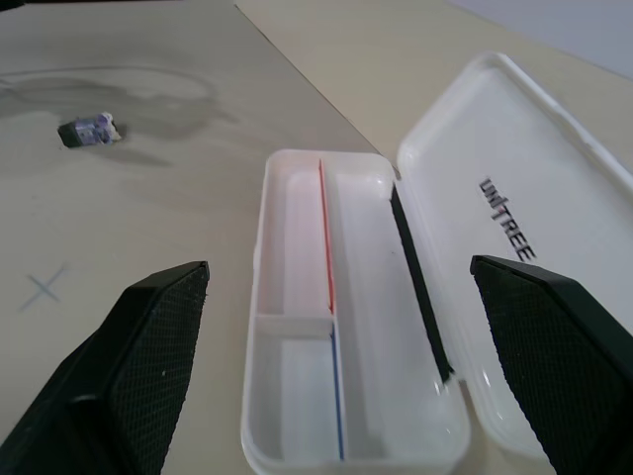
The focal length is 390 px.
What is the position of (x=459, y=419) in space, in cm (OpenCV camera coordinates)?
(6.3, 7.8, 16.7)

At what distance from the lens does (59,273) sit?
20.6cm

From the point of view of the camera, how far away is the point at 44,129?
0.30 m

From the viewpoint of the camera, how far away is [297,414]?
16.6cm

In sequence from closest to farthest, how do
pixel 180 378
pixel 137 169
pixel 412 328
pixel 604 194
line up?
pixel 180 378, pixel 604 194, pixel 412 328, pixel 137 169

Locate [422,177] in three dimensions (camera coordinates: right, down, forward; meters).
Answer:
(0.072, -0.039, 0.255)

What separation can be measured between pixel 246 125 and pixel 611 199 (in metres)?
0.25

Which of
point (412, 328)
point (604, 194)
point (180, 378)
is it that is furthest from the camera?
point (412, 328)

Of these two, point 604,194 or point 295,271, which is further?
point 295,271

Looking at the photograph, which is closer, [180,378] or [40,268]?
[180,378]

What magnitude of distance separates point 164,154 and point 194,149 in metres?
0.02

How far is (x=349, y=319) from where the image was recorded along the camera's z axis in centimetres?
20.3

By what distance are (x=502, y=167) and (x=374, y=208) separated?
0.289 feet

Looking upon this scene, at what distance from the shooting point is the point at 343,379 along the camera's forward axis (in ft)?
0.59

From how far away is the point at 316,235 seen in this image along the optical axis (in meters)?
0.24

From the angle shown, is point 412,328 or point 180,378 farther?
point 412,328

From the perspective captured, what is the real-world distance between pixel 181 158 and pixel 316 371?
18.2 cm

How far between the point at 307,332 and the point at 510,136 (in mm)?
145

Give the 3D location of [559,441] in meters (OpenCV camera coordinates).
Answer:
(0.043, 0.036, 0.068)

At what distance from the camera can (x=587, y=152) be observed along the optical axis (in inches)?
6.42

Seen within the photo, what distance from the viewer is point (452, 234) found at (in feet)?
0.71

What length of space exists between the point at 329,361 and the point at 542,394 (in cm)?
12.1

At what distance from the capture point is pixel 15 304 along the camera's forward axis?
0.19m
